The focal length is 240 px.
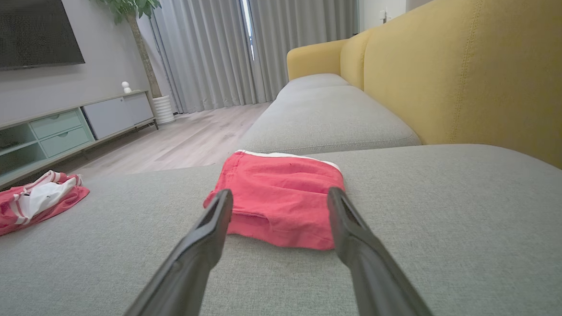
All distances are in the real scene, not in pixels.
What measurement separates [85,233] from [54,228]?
81mm

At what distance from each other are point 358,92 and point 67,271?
1.298m

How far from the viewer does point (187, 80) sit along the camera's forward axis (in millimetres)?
3886

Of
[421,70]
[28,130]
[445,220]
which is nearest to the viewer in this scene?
[445,220]

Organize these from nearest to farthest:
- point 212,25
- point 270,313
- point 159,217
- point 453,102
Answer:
point 270,313, point 159,217, point 453,102, point 212,25

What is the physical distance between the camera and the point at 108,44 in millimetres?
2835

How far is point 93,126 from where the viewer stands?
213.4 centimetres

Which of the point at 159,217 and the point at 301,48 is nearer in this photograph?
the point at 159,217

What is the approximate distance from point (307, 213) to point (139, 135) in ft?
10.606

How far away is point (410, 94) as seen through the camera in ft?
2.516

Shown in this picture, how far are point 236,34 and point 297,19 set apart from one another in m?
0.899

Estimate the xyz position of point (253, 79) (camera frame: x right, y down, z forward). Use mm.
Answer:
(-433, -1213, 3774)

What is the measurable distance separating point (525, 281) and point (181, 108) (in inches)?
173.77

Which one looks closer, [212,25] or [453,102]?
[453,102]

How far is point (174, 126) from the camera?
3.104 m

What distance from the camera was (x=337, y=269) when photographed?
212 millimetres

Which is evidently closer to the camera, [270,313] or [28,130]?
[270,313]

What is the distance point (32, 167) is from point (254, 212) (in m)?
2.264

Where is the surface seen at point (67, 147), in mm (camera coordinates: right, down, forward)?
(-1777, -92, 1895)

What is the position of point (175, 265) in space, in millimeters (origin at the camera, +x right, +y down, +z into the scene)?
(-31, 32, 67)

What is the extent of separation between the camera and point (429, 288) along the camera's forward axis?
185 millimetres

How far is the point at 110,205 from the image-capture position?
388 mm

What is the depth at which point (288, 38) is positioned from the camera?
3509 mm
